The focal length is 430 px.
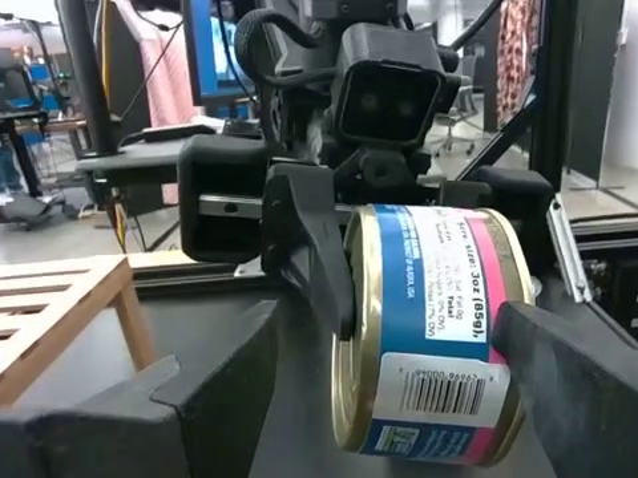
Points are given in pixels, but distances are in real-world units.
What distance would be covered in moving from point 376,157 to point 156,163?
0.812 m

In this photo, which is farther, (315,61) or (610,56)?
(610,56)

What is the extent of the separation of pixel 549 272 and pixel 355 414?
1.816 ft

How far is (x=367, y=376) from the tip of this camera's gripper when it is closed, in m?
0.016

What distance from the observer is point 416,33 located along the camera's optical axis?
0.209m

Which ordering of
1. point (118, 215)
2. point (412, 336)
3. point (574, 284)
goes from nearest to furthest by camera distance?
1. point (412, 336)
2. point (574, 284)
3. point (118, 215)

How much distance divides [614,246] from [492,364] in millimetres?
614

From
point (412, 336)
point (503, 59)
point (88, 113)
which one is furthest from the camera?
point (503, 59)

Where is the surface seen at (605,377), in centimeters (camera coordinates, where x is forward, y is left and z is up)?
(6.5, -4.6, -2.2)

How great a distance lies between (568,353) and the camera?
0.074m

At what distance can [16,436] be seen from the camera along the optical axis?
3.7cm

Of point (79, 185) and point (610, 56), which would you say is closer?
point (610, 56)

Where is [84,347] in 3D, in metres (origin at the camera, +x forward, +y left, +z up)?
(0.540, 0.281, -0.131)

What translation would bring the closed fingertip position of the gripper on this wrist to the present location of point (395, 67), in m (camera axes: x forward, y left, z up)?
(0.085, -0.016, 0.098)

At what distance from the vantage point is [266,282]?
0.633m

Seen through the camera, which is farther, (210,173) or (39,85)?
(39,85)

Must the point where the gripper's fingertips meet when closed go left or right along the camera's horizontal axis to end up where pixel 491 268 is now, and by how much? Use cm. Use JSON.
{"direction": "right", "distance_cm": 2.7}

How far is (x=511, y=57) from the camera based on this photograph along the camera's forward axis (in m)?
4.375

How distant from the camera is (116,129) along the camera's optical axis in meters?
1.017

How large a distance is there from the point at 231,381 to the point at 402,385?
0.050 m

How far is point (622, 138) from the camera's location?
11.957 feet

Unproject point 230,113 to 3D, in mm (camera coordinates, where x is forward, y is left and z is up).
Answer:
(1076, 213, 307)

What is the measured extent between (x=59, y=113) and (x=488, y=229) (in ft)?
15.543

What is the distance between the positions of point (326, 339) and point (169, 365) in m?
0.433

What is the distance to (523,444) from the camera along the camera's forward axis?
1.064ft

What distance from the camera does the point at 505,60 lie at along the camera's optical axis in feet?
14.514

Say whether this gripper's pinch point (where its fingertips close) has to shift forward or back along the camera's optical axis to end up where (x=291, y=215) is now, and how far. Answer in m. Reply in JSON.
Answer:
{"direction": "forward", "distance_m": 0.088}
